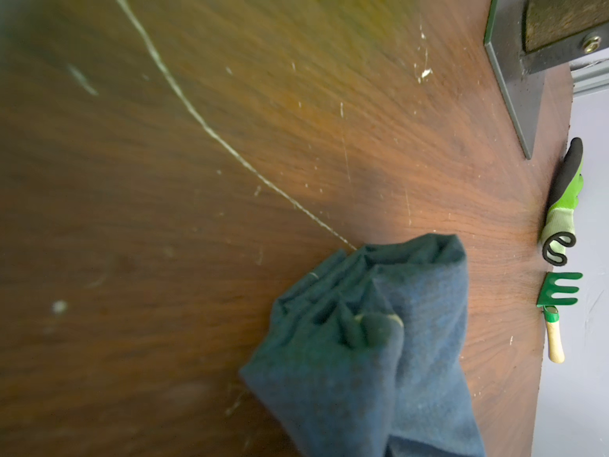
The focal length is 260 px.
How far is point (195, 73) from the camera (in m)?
0.06
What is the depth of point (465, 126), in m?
0.17
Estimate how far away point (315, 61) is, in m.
0.09
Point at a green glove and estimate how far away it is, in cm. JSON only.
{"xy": [558, 235], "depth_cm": 33.9}
